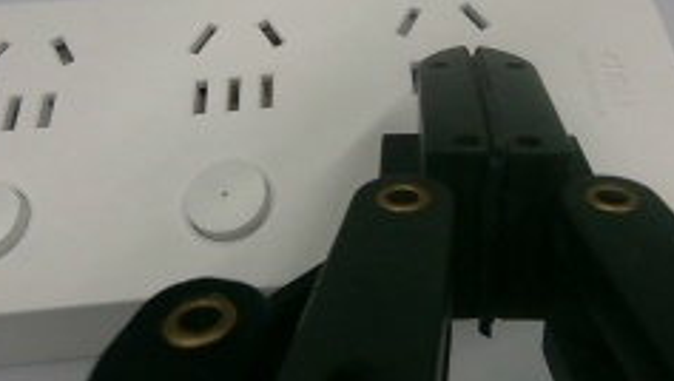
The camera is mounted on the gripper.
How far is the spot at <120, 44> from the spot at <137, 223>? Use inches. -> 1.6 in
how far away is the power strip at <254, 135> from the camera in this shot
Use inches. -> 4.7 in
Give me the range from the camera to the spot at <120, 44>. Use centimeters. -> 13.3 cm
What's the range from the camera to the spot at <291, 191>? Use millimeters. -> 114 mm
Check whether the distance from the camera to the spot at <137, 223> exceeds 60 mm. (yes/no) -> yes
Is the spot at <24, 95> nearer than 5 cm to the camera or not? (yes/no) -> no
